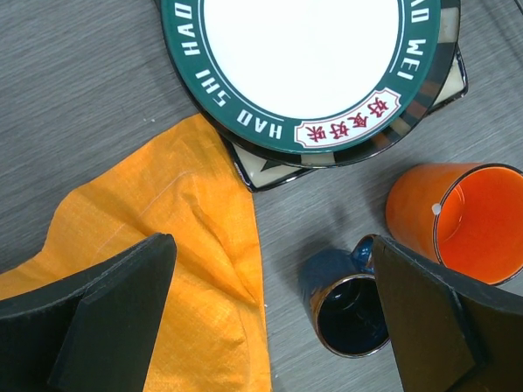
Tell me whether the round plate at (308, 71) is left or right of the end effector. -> right
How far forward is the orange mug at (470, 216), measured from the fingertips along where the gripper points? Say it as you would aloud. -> ten centimetres
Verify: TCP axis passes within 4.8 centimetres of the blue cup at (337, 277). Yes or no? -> no
